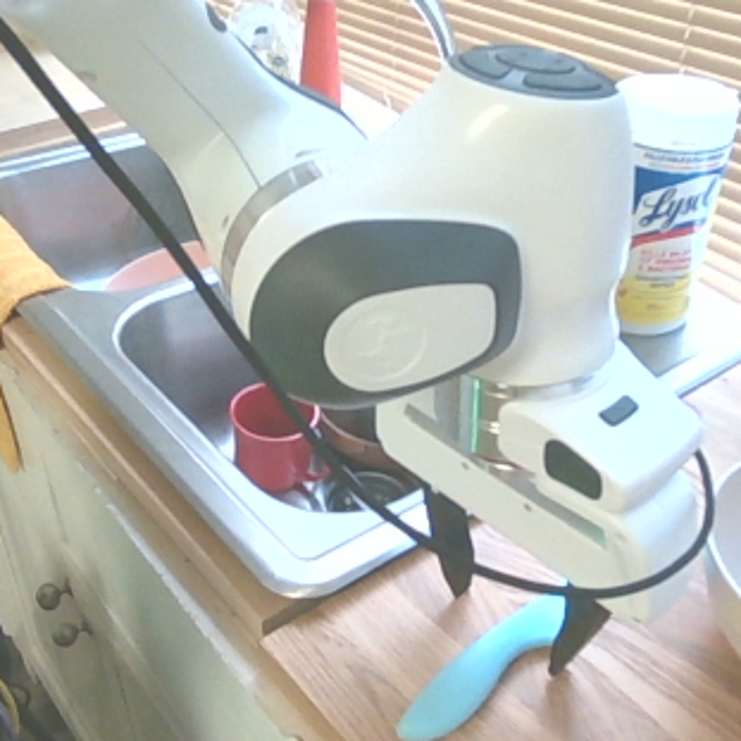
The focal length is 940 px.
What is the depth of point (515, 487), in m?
0.482
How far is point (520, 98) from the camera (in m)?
0.347
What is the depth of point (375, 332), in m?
0.353
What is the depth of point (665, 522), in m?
0.423
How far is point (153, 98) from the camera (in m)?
0.400
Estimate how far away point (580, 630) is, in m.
0.505
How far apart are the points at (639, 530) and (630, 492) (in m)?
0.024
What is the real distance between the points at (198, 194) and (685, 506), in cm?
26.3
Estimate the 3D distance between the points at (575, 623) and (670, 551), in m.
0.093
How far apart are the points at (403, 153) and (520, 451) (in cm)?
15.1
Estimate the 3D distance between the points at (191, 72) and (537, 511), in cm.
26.4
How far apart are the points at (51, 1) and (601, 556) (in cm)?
33.6
